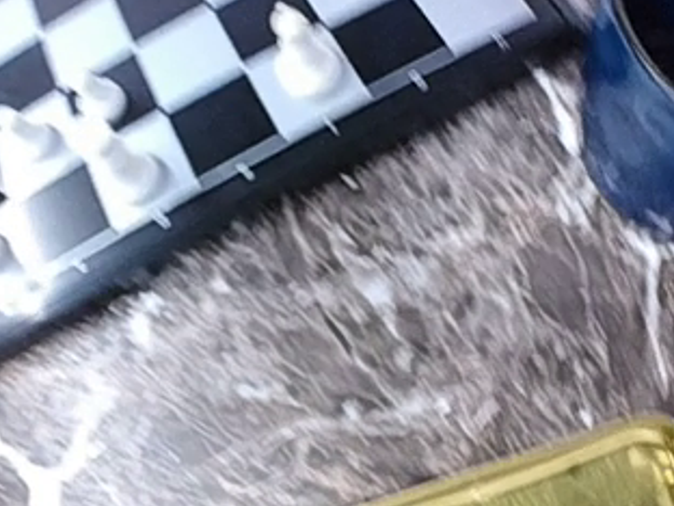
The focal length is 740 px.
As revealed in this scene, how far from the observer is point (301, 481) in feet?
0.728

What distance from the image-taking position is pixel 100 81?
0.248 m

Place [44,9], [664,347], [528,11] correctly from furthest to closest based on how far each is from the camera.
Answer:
[44,9] > [528,11] > [664,347]

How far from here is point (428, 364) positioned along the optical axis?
0.227 m

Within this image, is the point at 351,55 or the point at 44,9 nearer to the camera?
the point at 351,55

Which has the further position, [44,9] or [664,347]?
[44,9]

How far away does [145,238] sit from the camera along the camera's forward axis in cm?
23.4

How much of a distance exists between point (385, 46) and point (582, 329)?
113mm

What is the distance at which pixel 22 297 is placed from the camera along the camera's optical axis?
0.772ft

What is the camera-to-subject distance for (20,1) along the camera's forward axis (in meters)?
0.274

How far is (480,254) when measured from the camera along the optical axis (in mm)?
235

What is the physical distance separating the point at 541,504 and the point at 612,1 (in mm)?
142

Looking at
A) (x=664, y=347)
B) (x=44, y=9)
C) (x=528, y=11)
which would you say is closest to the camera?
(x=664, y=347)

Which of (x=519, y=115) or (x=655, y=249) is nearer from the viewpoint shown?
(x=655, y=249)

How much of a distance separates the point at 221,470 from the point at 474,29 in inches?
6.57

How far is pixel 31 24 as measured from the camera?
0.269 metres

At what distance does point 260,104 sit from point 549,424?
0.138 metres

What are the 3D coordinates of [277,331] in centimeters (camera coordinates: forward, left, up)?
(23.7, 1.9, -2.5)

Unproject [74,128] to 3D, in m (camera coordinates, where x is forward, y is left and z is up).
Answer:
(0.251, 0.094, 0.044)

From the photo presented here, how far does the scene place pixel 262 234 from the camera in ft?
0.810

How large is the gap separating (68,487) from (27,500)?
1.7cm

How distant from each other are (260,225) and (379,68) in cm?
6.6

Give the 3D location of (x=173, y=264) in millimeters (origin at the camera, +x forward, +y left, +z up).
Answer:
(248, 56, -4)
